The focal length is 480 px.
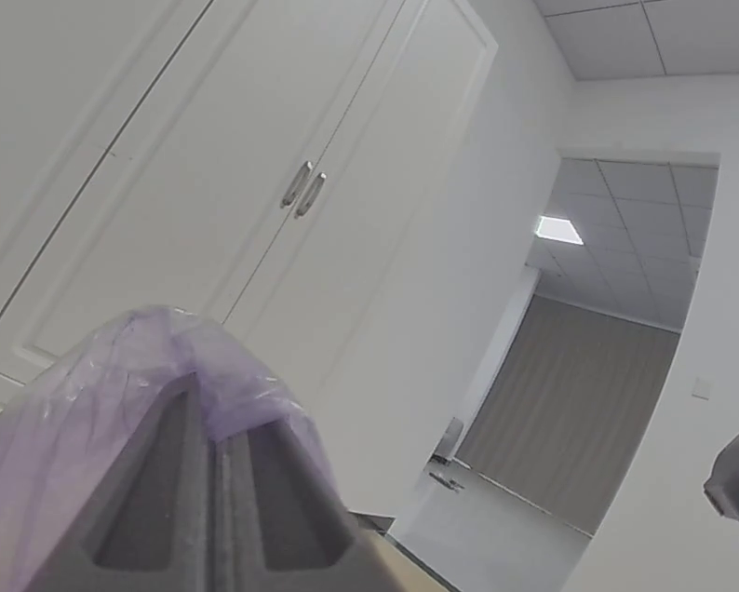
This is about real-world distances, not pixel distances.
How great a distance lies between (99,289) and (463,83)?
42.58 inches

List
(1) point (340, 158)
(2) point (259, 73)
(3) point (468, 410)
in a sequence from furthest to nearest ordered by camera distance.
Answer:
(3) point (468, 410), (1) point (340, 158), (2) point (259, 73)

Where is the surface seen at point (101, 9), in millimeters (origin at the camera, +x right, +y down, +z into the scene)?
(-424, -457, 605)

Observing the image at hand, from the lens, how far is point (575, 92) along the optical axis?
3034 millimetres

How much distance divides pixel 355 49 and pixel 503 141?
167.9 cm

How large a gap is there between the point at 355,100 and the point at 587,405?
6831mm

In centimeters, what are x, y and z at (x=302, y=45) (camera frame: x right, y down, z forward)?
(-11.9, -50.9, 90.1)

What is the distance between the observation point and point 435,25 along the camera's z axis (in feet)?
3.812

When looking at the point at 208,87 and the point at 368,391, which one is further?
the point at 368,391

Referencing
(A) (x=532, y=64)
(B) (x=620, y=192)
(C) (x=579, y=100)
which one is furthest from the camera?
(B) (x=620, y=192)

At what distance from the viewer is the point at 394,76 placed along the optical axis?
1.106m

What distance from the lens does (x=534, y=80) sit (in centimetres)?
262.8

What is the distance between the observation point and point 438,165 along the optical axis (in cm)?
130.2

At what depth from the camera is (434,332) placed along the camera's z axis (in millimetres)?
2472

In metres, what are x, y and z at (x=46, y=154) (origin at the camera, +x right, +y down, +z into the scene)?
(-0.510, -0.203, 0.629)

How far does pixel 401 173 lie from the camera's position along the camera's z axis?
3.975 feet

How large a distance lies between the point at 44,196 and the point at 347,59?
2.322 ft

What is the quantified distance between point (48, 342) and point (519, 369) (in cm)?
698.1

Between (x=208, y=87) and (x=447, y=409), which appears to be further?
(x=447, y=409)

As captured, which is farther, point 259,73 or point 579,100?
point 579,100

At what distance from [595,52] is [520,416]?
5.216m

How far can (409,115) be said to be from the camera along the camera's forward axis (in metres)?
1.177

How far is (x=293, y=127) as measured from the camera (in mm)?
947
